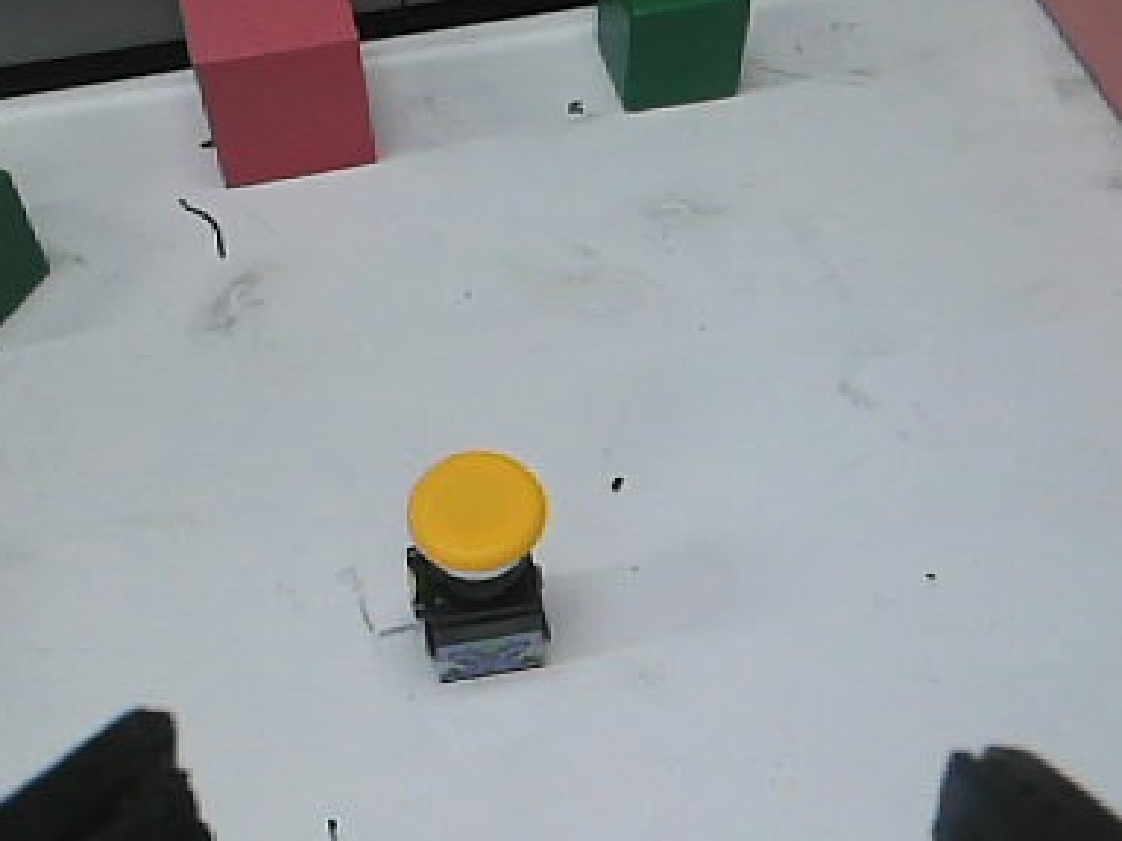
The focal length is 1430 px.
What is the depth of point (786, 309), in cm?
52.4
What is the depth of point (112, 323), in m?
0.512
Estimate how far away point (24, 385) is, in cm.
49.6
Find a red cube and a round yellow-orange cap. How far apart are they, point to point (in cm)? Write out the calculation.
Red cube: pixel (270, 21), depth ≈ 51.1 cm
Round yellow-orange cap: pixel (478, 505), depth ≈ 38.1 cm
Gap across the image ≈ 19.0 cm
Depth gap = 51.1 − 38.1 = 13.0 cm
Straight-line distance = √(gap across the image² + depth gap²) = √(19.0² + 13.0²) = 23.0 cm
